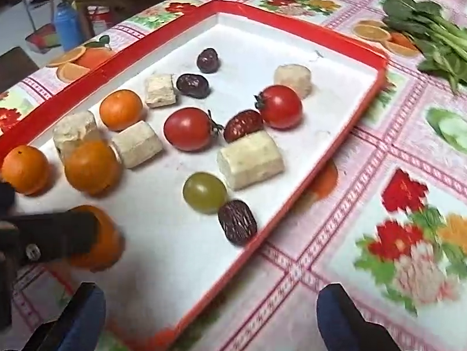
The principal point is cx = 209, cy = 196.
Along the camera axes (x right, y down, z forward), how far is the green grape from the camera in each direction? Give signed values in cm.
(-0.1, 0.0, 20.5)

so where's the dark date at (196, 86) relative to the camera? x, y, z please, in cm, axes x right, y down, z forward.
(-0.9, -8.6, 27.5)

